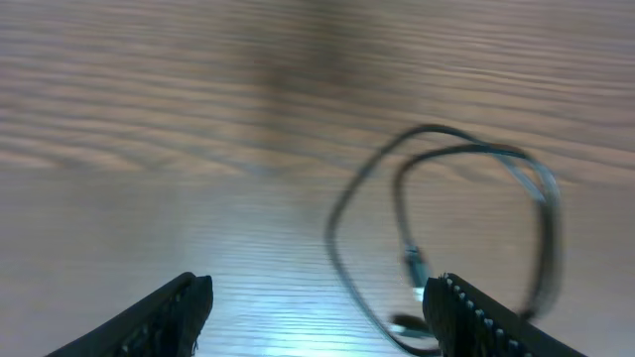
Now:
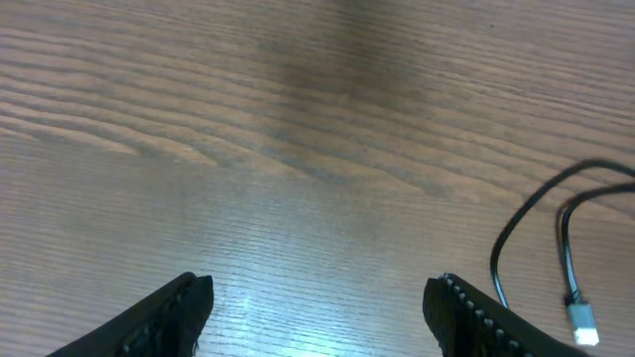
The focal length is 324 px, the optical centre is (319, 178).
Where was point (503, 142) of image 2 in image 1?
[430, 117]
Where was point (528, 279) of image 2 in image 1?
[468, 248]
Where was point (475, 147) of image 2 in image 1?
[403, 124]
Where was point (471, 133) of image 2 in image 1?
[397, 111]
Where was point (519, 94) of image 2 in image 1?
[440, 69]
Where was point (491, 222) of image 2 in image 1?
[426, 197]
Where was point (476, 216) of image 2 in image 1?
[411, 193]
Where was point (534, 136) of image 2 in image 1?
[459, 108]
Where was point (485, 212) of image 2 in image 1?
[419, 188]
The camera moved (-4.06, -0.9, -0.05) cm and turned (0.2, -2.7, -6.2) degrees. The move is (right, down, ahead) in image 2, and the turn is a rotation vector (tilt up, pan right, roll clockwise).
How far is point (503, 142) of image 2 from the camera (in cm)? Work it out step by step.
In image 1: (430, 117)
Lens distortion: small
With the camera's turn undone = (430, 117) rotated by (-0.2, 2.7, 6.2) degrees = (453, 130)
Shift in x = 453 - 503 = -50 px
Pixels from centre = 453 - 319 = 134 px
Depth = (focal length * move right - pixels from centre * move ahead) / shift = (324 * (-4.06) - 134 * (-0.05)) / (-50) = (-1315.44 - (-6.7)) / (-50) = -1308.74 / (-50) = 26.2 cm
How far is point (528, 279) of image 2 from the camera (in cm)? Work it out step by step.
In image 1: (468, 248)
Lens distortion: small
With the camera's turn undone = (468, 248) rotated by (-0.2, 2.7, 6.2) degrees = (478, 268)
Shift in x = 478 - 528 = -50 px
Pixels from centre = 478 - 319 = 159 px
Depth = (focal length * move right - pixels from centre * move ahead) / shift = (324 * (-4.06) - 159 * (-0.05)) / (-50) = (-1315.44 - (-7.95)) / (-50) = -1307.49 / (-50) = 26.1 cm
